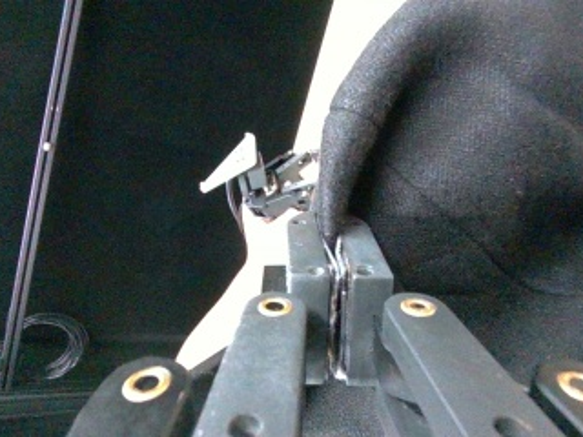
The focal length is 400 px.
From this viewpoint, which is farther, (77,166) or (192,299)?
(192,299)

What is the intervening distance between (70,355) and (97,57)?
3.199 ft

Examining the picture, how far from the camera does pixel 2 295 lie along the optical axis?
1200 mm

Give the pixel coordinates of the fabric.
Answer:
[505,155]

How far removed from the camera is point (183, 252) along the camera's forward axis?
4.572 ft

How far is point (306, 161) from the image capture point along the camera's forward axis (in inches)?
20.34

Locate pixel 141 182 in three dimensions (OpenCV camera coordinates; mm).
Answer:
(-481, -114, 1263)

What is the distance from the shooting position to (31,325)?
1265mm

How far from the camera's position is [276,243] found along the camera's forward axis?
0.49m

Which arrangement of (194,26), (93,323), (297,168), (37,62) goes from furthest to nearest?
1. (93,323)
2. (194,26)
3. (37,62)
4. (297,168)

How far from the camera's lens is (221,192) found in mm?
1384

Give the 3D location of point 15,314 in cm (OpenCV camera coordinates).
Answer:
(-83.3, 28.9, 118.1)

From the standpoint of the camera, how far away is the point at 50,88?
1.07 meters

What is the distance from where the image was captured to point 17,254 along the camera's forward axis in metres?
1.18

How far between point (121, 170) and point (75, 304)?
0.49 meters

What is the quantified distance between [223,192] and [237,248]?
0.23 m

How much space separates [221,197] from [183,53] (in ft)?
1.56

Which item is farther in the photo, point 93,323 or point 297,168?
point 93,323
